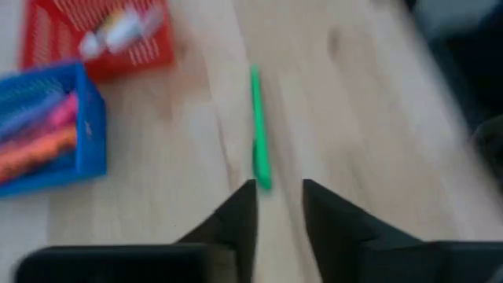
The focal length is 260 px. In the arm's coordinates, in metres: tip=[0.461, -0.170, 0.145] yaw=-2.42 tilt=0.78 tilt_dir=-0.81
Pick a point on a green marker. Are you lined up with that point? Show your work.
Green marker: pixel (261, 152)
Going straight down, the gripper lands at: (271, 228)
Gap right in the picture ~ -0.008 m
Gap up in the picture ~ 0.072 m
Picture right, in the arm's axes = (cos(yaw), sin(yaw)) = (cos(-2.42), sin(-2.42)) = (-0.751, -0.661)
Picture up, in the arm's axes = (-sin(yaw), cos(yaw)) = (0.661, -0.751)
Move = gap right * picture right + gap up * picture up = -0.008 * (-0.751, -0.661) + 0.072 * (0.661, -0.751) = (0.054, -0.049) m
New position = tip + move = (0.461, -0.170) + (0.054, -0.049) = (0.515, -0.219) m
Distance to move = sqrt(0.054**2 + (-0.049)**2) = 0.073 m
Lined up (within 0.02 m)? 0.073 >= 0.02, so no
